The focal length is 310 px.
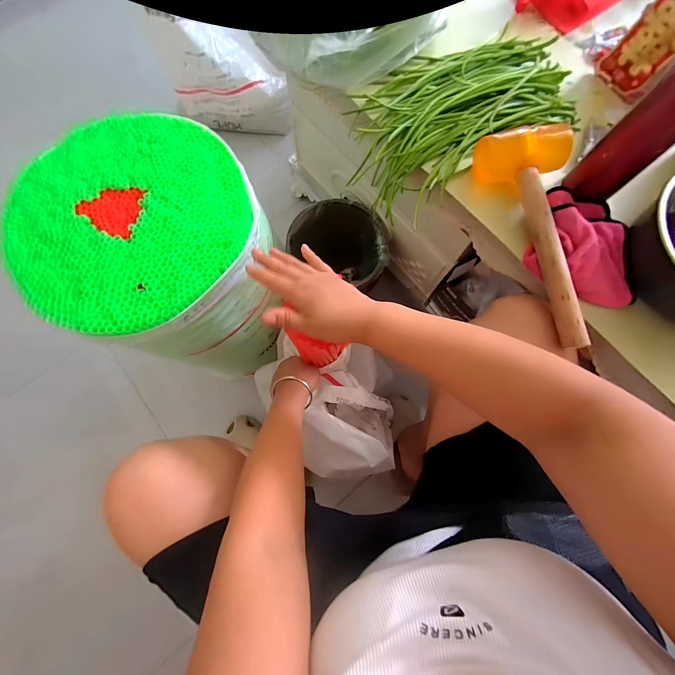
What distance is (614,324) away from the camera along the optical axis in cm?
46.9

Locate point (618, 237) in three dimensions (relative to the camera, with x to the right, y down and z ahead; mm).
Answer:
(386, -136, 418)

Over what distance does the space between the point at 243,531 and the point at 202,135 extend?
526 mm

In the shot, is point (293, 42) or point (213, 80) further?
point (213, 80)

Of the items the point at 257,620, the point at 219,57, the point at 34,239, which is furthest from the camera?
the point at 219,57

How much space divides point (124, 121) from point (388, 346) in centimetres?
53.0

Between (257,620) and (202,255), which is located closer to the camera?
(257,620)

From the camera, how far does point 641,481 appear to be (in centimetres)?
19.7

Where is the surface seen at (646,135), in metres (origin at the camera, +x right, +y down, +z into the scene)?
(0.367, -0.240, 0.363)

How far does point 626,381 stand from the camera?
0.413 metres

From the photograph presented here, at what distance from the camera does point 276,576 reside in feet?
0.893

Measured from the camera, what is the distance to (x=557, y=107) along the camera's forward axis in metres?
0.463

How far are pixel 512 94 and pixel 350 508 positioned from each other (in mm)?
875

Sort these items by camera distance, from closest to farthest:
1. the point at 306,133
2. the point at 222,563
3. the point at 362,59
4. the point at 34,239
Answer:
the point at 222,563 < the point at 34,239 < the point at 362,59 < the point at 306,133

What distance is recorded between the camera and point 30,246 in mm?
406

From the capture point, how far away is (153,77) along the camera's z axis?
50.26 inches

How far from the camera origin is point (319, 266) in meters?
0.380

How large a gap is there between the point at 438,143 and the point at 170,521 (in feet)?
2.076

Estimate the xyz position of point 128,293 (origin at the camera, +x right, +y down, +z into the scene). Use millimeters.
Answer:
(-262, -55, 383)

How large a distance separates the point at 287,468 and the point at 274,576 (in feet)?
0.352

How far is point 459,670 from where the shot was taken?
0.197 meters

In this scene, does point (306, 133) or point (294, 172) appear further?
point (294, 172)

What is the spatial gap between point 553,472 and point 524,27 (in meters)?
0.780
